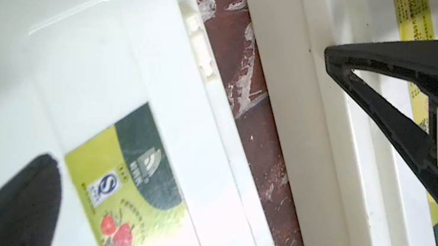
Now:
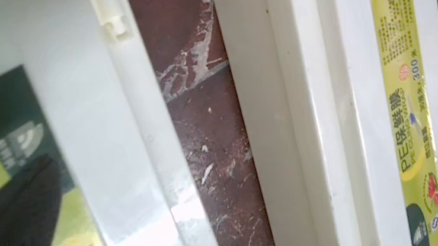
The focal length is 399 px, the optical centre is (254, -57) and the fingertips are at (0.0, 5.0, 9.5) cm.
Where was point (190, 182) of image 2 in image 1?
[257, 200]
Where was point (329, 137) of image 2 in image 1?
[366, 164]
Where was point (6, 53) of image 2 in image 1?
[137, 94]
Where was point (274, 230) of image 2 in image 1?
out of view
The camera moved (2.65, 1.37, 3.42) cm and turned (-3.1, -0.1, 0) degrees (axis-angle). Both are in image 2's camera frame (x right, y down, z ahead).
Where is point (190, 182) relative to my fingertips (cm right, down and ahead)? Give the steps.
In image 1: (257, 200)
Lens distortion: small
With the camera's turn undone = (257, 200) rotated by (3.1, 0.1, 0) degrees = (258, 170)
Shift in x = 258 - 190 = 68 px
Pixels from centre = 258 - 254 = 4 px
Depth = (focal length * move right - pixels from centre * move ahead) / shift = (399 * 2.65 - 4 * 3.42) / 68 = (1057.35 - 13.68) / 68 = 1043.67 / 68 = 15.3 cm
Right of the camera: about -2.5 cm
Down from the camera: about 8.5 cm
From the fingertips = (right, down, depth) - fingertips = (-2.5, 8.5, 15.3) - (0.0, 5.0, 9.5) = (-2.5, 3.5, 5.8) cm
Between the fingers? no
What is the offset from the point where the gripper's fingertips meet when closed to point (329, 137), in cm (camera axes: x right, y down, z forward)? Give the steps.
In image 1: (366, 164)
Lens distortion: small
With the camera's turn undone = (366, 164) rotated by (3.1, 0.1, 0) degrees = (364, 137)
Shift in x = 364 - 329 = 35 px
Pixels from centre = 364 - 254 = 110 px
Depth = (focal length * move right - pixels from centre * move ahead) / shift = (399 * 2.65 - 110 * 3.42) / 35 = (1057.35 - 376.2) / 35 = 681.15 / 35 = 19.5 cm
Right of the camera: about 3.7 cm
Down from the camera: about 8.9 cm
From the fingertips = (right, down, depth) - fingertips = (3.7, 8.9, 19.5) - (0.0, 5.0, 9.5) = (3.7, 3.9, 10.0) cm
Between the fingers? no
